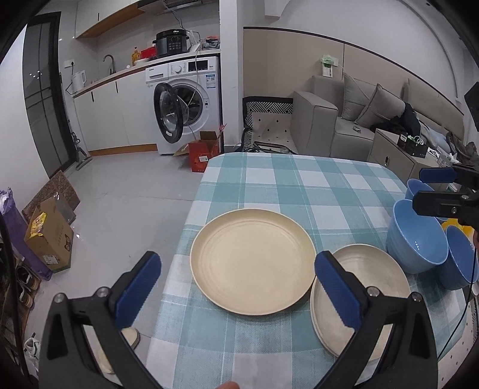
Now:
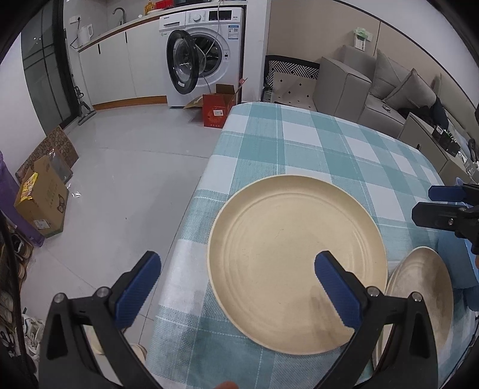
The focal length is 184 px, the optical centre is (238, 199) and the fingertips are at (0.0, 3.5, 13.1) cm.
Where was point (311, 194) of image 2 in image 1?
[261, 220]
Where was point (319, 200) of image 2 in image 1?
[267, 224]
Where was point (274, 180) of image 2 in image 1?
[234, 213]
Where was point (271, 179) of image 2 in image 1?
[231, 213]
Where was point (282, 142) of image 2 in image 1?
[244, 185]
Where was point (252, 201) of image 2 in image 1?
[219, 228]
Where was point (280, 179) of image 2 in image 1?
[238, 212]
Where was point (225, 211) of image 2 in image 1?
[199, 235]
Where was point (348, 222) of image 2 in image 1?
[288, 235]
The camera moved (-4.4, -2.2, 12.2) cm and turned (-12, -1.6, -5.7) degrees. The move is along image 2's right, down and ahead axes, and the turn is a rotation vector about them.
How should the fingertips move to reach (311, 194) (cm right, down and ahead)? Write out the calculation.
Match in image 1: (261, 220)
Lens distortion: too large to triangulate
Depth by eye ≈ 22.1 cm
Right of the camera ≈ 9.4 cm
Down from the camera ≈ -0.6 cm
From the fingertips = (right, down, depth) - fingertips = (9.4, -0.6, 22.1) - (0.0, 3.5, 13.1) = (9.4, -4.1, 9.0) cm
Between the fingers? no
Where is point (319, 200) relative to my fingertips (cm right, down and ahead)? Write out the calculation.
Match in image 1: (267, 224)
Lens distortion: too large to triangulate
Depth by eye ≈ 21.8 cm
Right of the camera ≈ 10.4 cm
Down from the camera ≈ 0.2 cm
From the fingertips = (right, down, depth) - fingertips = (10.4, 0.2, 21.8) - (0.0, 3.5, 13.1) = (10.4, -3.3, 8.7) cm
Between the fingers? no
